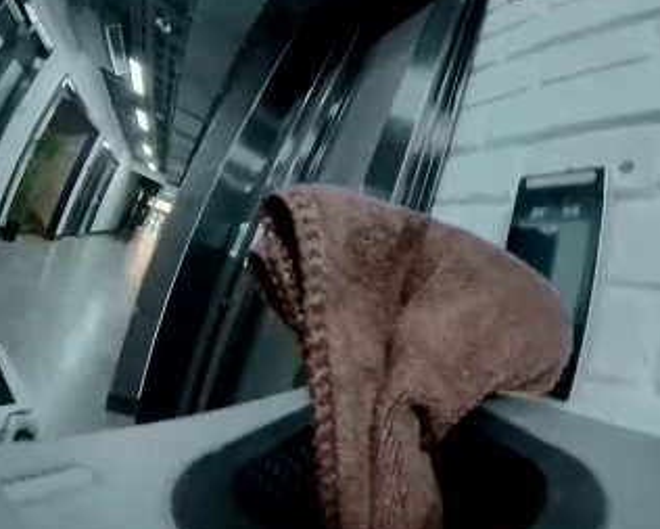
The surface at 134,385 sits 2.06 m from the camera.
The bunched cloth located at 404,360 sits 0.07 m from the camera.
The surface at 209,53 sits 2.80 m from the camera.
The surface at 120,47 sits 3.50 m from the camera.
The surface at 425,205 sits 0.33 m from the camera.
The surface at 149,153 sits 5.93 m from the camera.
The surface at 425,205 and the bunched cloth located at 404,360 sit about 0.28 m from each other.
The surface at 318,120 appears at a camera distance of 1.21 m.
